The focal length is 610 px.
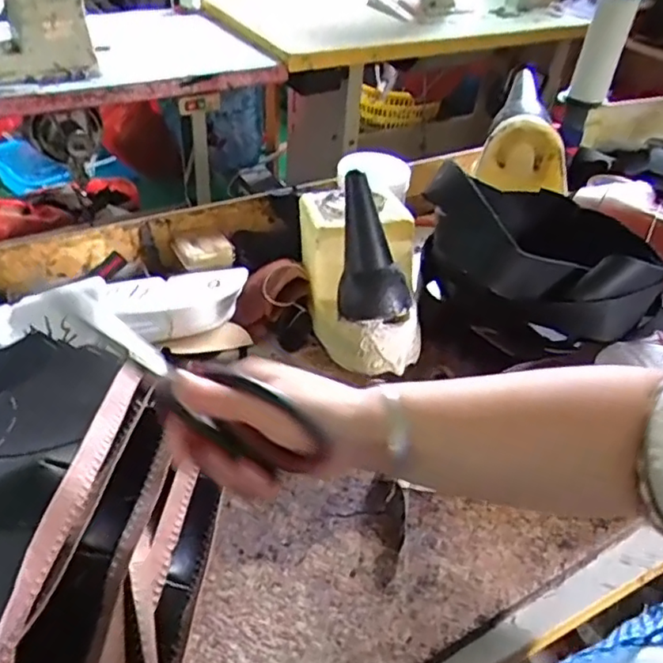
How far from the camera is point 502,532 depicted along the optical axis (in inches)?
18.64

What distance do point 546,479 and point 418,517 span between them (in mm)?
139

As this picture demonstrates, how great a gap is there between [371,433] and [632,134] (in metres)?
0.887

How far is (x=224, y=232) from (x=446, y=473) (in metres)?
0.485

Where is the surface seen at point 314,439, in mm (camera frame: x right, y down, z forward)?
(-9, 60, 341)

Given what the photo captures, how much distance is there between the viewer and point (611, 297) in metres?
0.520

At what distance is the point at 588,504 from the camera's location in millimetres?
371

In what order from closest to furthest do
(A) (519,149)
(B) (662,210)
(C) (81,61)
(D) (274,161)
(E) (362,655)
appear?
1. (E) (362,655)
2. (A) (519,149)
3. (B) (662,210)
4. (C) (81,61)
5. (D) (274,161)

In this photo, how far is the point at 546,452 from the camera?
363 mm

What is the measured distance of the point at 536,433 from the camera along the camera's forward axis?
36.3 cm

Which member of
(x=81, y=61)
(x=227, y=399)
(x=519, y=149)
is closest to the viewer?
(x=227, y=399)

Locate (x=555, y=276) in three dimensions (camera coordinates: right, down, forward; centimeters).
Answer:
(18.8, -4.6, 51.5)

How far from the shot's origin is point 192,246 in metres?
0.725

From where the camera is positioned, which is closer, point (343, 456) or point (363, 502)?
point (343, 456)

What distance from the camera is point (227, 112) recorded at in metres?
1.944

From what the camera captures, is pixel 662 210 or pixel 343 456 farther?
pixel 662 210

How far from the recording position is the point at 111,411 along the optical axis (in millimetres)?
394

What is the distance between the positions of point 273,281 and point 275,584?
329 mm

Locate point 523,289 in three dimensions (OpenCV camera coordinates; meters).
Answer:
(0.161, -0.035, 0.514)

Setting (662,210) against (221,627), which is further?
(662,210)

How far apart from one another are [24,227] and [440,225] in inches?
70.21

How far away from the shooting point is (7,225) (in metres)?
1.957

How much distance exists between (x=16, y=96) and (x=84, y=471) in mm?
1144
